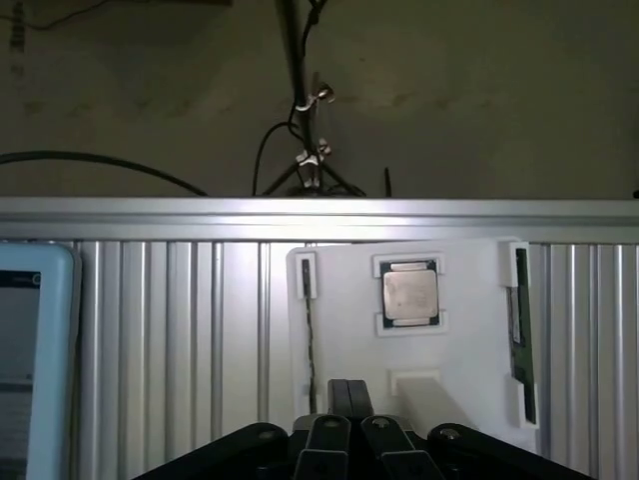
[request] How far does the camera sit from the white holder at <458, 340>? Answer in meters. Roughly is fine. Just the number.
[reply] 0.3
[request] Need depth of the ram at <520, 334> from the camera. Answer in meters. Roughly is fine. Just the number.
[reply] 0.3
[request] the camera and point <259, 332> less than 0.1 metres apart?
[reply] no
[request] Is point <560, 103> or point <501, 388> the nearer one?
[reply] point <501, 388>
